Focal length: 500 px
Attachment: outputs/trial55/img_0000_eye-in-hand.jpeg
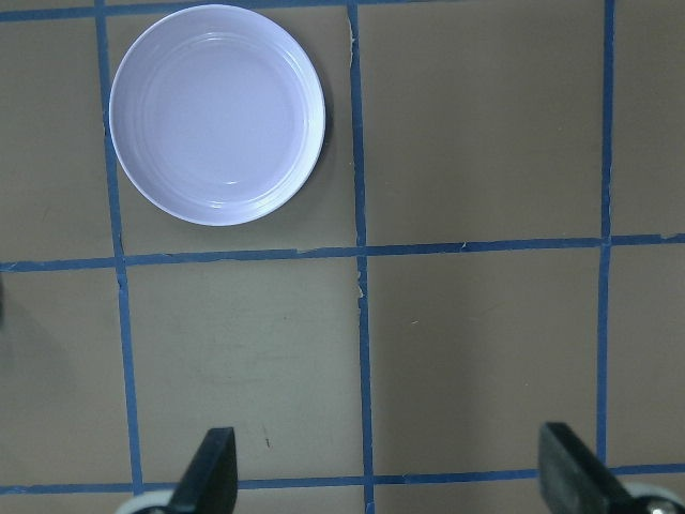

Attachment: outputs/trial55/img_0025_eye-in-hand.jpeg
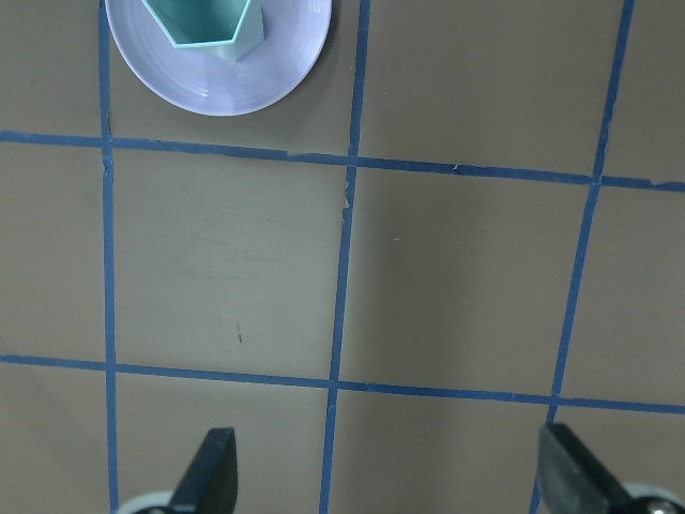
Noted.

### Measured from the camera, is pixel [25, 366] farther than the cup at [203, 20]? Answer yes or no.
yes

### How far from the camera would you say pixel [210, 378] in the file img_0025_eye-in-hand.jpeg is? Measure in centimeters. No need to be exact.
54 cm

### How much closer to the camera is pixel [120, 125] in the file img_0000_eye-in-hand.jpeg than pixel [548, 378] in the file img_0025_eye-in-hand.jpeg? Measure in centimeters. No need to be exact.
7 cm

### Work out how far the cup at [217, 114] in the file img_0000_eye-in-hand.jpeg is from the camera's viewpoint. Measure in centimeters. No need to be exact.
48 cm

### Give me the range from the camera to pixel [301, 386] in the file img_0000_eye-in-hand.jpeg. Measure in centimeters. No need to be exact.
51 cm

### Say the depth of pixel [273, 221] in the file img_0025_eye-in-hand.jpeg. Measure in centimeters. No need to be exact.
50 cm

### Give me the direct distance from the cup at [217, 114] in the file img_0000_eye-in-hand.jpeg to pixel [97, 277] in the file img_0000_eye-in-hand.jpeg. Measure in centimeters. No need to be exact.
20 cm

